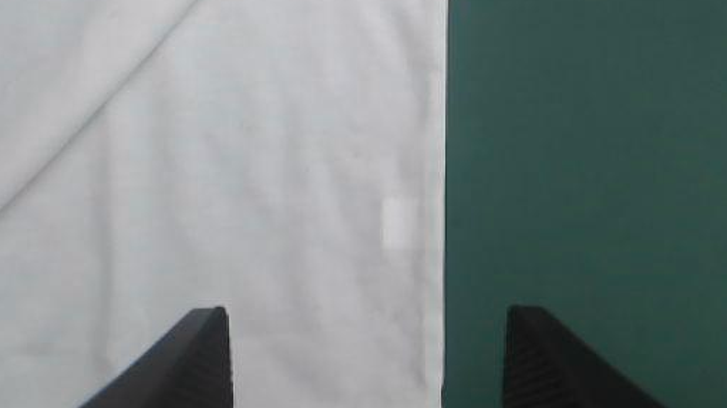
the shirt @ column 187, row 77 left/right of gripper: left
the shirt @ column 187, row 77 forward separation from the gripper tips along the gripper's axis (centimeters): 15.7
